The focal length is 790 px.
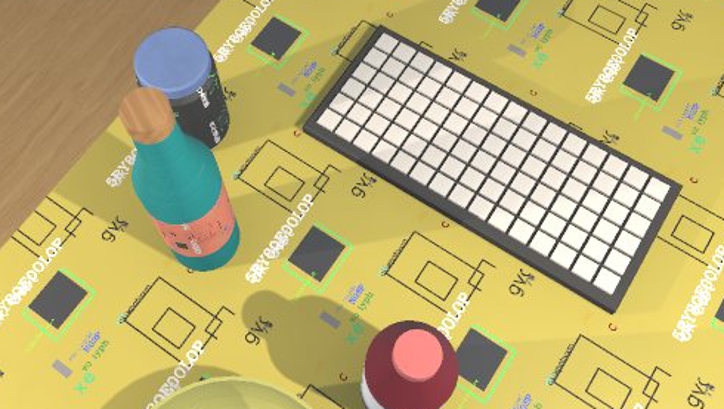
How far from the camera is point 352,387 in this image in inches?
24.62

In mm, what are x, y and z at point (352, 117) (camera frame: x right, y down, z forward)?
(-9, -77, 694)

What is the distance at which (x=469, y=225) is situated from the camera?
665 millimetres

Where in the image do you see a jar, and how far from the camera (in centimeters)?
[185,81], 59.2 centimeters

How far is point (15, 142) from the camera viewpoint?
1.52m

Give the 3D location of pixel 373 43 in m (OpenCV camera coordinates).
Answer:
(0.010, -0.150, 0.727)

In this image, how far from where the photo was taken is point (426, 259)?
0.67m

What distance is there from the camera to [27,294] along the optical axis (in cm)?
64.4

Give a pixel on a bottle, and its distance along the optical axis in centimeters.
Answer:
[179, 183], 50.9 centimeters

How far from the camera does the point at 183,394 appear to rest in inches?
22.78

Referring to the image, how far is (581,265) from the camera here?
0.65m

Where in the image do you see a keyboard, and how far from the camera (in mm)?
[497,166], 681 mm

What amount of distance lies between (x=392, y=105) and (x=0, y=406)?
0.41m

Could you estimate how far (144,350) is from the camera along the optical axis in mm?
630
